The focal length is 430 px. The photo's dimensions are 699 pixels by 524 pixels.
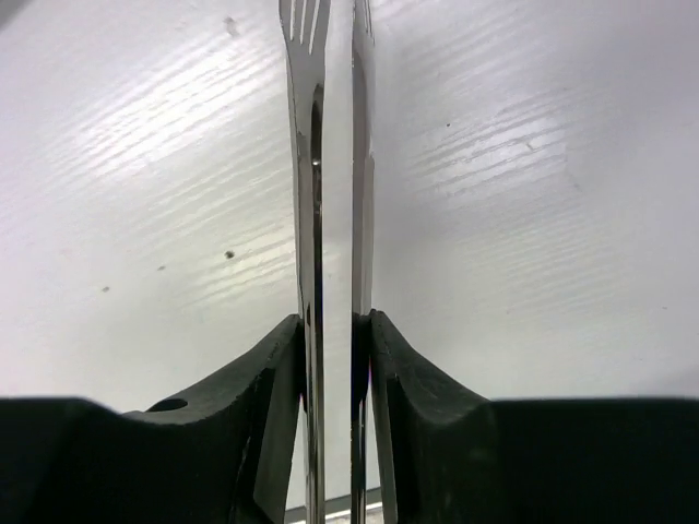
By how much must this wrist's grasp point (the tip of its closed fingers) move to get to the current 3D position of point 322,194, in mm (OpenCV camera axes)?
(-6, -47, 20)

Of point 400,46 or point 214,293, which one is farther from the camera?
point 214,293

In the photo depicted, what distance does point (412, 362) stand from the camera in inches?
3.84

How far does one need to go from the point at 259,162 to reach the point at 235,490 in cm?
12.5

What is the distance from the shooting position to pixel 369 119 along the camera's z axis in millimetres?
156

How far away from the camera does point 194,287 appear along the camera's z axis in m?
0.192

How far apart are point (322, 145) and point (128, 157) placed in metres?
0.076

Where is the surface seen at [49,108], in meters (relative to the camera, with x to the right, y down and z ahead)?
(-0.113, -0.059, 0.160)

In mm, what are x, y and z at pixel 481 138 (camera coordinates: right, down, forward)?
(47, -46, 157)

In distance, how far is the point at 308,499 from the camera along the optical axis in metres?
0.244

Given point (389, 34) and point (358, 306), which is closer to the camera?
point (389, 34)

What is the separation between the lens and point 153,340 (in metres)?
0.207

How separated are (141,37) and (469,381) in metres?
0.197

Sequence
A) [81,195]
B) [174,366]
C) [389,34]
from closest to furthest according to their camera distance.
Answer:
[389,34]
[81,195]
[174,366]

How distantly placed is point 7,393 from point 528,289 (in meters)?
0.270

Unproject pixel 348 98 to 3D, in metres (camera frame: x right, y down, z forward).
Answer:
(-0.001, -0.059, 0.153)

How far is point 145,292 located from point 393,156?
0.126 meters

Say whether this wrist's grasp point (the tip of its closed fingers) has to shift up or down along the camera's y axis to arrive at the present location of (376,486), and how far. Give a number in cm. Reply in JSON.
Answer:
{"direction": "down", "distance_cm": 10.8}

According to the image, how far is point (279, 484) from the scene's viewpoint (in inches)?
3.94

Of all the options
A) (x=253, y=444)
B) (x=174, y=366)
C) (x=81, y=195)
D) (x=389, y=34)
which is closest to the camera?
(x=253, y=444)

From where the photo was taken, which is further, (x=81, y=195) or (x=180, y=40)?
(x=81, y=195)

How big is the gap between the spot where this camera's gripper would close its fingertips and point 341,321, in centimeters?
4.8

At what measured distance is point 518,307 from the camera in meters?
0.188

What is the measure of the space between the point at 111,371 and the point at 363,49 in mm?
193

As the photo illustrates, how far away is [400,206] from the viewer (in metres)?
0.170

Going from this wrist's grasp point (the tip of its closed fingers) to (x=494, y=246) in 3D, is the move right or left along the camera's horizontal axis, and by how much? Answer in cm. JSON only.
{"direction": "right", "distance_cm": 6.3}

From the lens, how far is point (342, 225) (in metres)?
0.175
